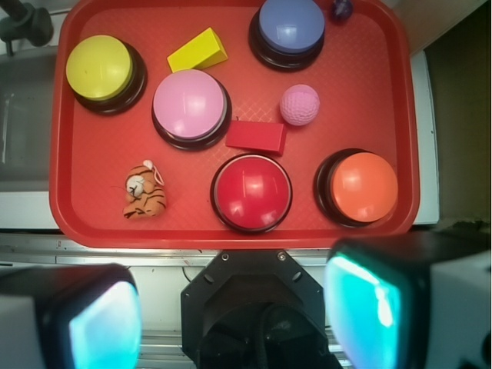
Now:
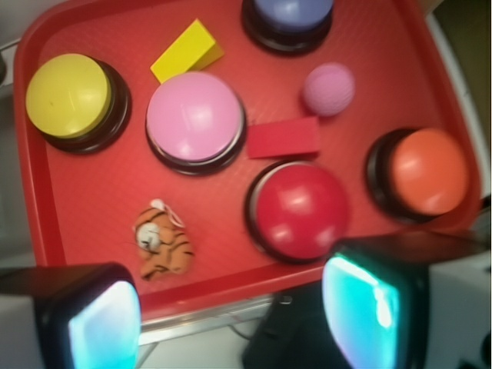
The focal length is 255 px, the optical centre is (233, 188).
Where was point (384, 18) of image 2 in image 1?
[372, 54]
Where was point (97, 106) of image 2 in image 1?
[119, 80]
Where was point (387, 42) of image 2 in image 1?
[368, 75]
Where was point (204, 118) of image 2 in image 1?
[199, 106]
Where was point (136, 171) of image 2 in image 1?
[138, 136]
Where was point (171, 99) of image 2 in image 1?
[174, 87]
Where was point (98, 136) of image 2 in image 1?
[115, 103]
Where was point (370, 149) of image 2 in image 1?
[325, 160]
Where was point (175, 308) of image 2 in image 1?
[145, 245]
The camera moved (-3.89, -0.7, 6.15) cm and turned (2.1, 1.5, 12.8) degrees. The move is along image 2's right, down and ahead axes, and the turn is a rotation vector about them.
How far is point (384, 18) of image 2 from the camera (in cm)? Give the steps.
Match in image 1: (372, 54)
Lens distortion: too large to triangulate
Depth ≈ 25.7 cm
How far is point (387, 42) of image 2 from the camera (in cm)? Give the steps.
Match in image 1: (368, 75)
Lens distortion: too large to triangulate
Depth ≈ 25.4 cm
